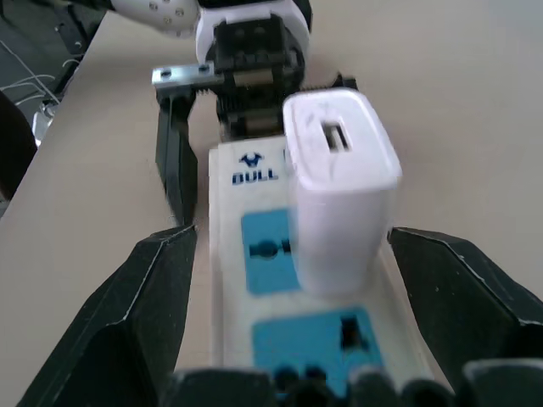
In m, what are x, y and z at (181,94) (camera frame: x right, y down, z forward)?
(-0.044, -0.056, 0.172)

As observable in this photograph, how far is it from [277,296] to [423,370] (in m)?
0.047

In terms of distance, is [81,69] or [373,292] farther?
[81,69]

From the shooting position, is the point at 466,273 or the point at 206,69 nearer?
the point at 466,273

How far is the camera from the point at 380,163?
8.1cm

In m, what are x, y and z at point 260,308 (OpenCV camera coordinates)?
(-0.002, 0.033, 0.106)

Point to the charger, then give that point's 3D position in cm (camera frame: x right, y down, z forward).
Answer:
[339, 186], at (1.7, -0.4, 8.0)

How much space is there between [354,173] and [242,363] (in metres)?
0.062

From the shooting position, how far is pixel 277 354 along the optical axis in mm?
96

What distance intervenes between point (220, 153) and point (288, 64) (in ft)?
0.178

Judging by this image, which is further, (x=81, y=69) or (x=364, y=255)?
(x=81, y=69)

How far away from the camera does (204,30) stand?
6.81 inches

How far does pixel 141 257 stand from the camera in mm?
70

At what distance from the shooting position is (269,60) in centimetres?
15.5

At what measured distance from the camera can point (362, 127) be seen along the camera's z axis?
93 mm

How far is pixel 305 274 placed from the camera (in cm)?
10.3

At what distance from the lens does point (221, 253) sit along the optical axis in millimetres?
122
